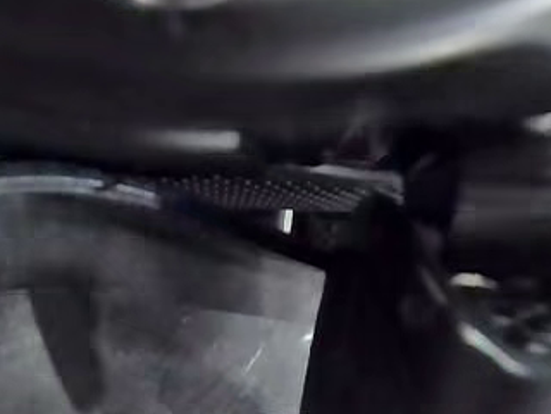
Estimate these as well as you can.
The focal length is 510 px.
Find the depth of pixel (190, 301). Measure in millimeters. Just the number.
90

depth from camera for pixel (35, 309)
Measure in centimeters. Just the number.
8.0

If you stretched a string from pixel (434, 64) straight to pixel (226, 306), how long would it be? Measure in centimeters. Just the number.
5.6

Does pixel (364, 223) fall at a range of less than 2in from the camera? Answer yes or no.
no

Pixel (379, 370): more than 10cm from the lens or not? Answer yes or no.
no

